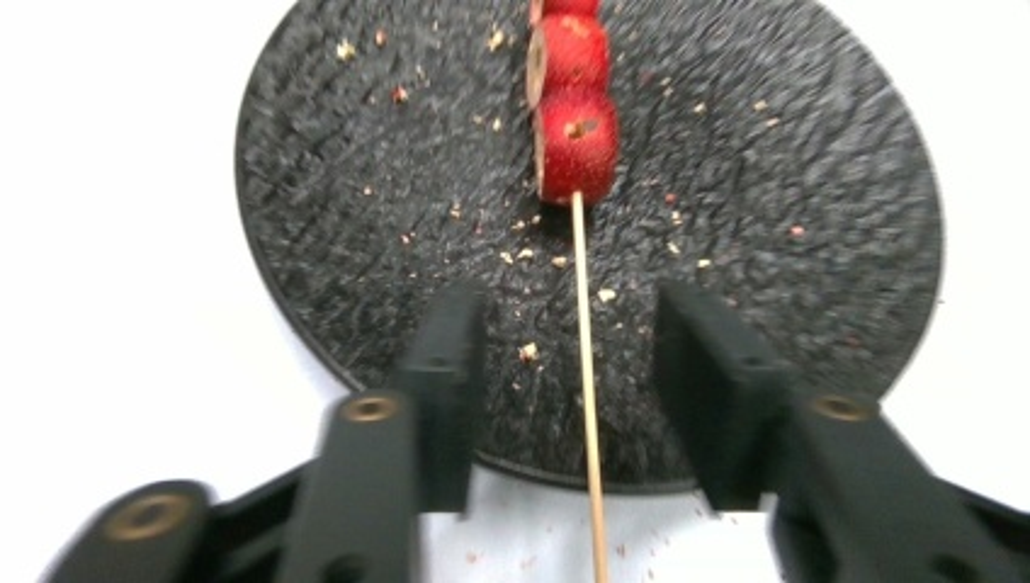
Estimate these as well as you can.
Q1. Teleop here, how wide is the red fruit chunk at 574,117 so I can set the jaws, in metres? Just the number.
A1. 0.02

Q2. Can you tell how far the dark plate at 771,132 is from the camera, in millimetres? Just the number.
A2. 177

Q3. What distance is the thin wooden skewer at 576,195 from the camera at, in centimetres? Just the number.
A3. 14

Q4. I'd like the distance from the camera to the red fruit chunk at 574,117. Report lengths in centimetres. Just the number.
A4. 13

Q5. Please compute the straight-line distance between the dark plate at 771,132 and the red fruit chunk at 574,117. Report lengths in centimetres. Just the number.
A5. 8

